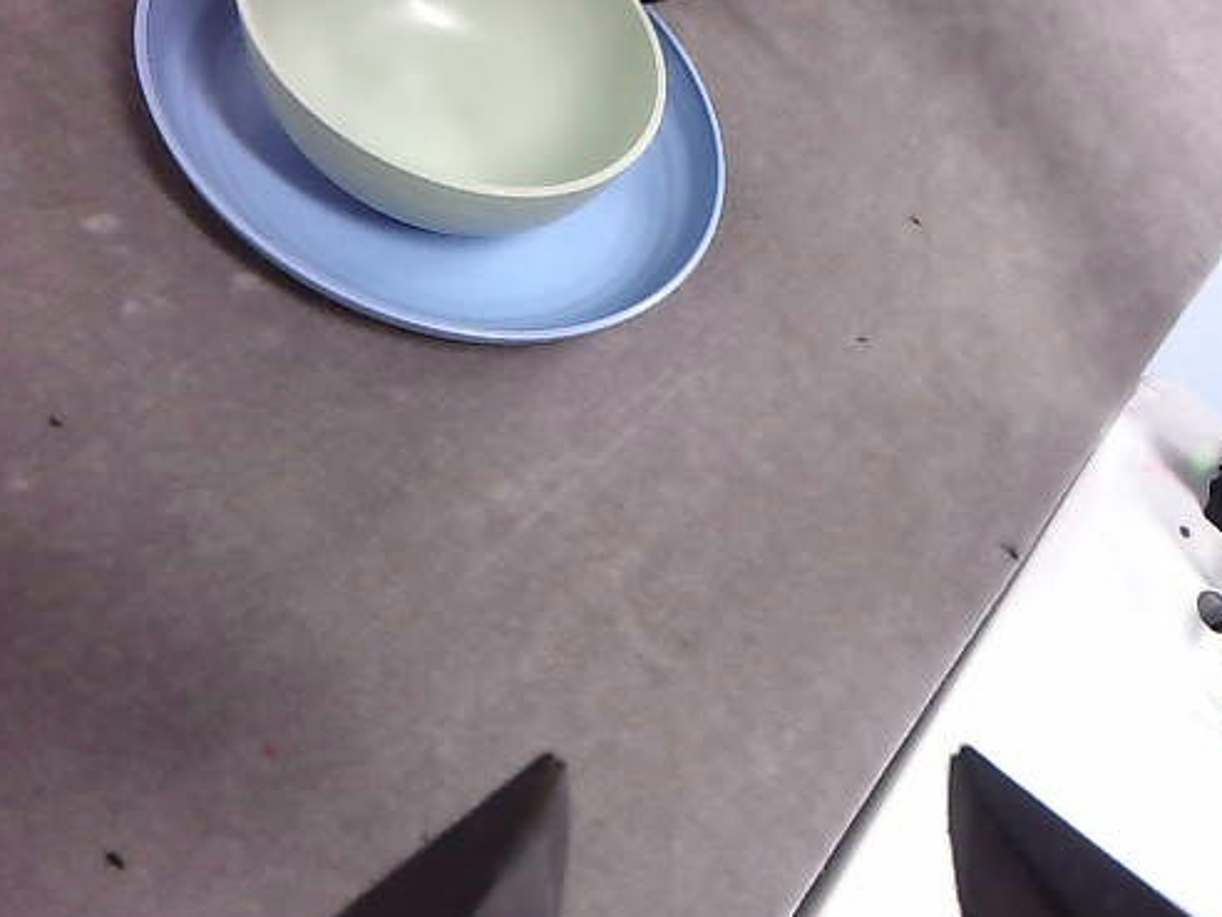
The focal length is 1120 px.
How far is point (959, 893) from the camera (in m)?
0.115
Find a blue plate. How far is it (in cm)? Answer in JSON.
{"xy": [579, 274], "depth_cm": 41.1}
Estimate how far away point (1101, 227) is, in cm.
57.4
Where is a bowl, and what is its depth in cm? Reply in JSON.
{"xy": [463, 65], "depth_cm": 42.9}
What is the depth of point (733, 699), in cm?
37.3
